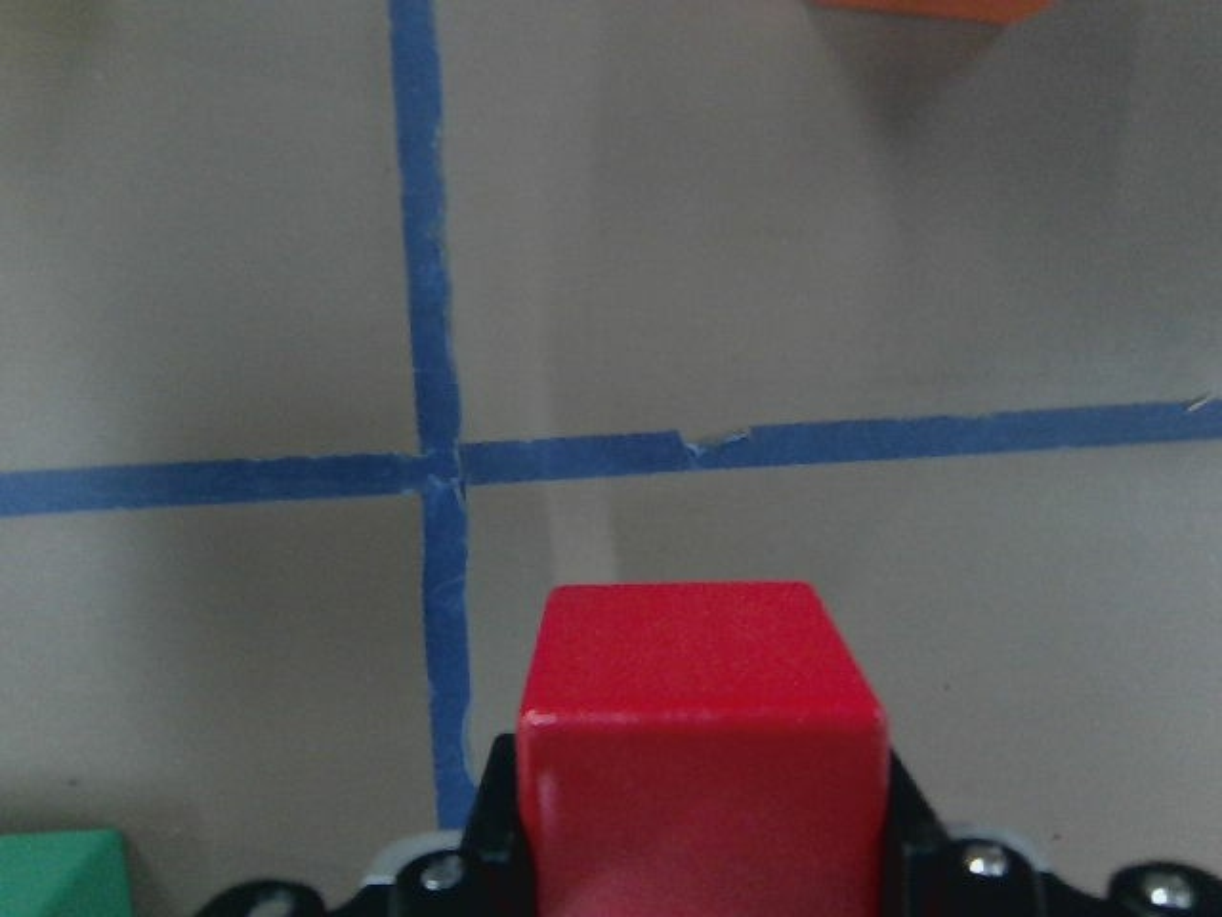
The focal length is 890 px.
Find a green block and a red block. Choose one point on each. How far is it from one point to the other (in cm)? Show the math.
Green block: at (69, 874), depth ≈ 19.0 cm
Red block: at (701, 730), depth ≈ 12.6 cm
Difference across the image ≈ 13.9 cm
Depth difference = 19.0 - 12.6 = 6.4 cm
Total distance = √(difference across the image² + depth difference²) = √(13.9² + 6.4²) = 15.3 cm
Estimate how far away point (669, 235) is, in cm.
19.4
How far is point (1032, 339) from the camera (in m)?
0.206
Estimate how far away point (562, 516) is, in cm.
20.3
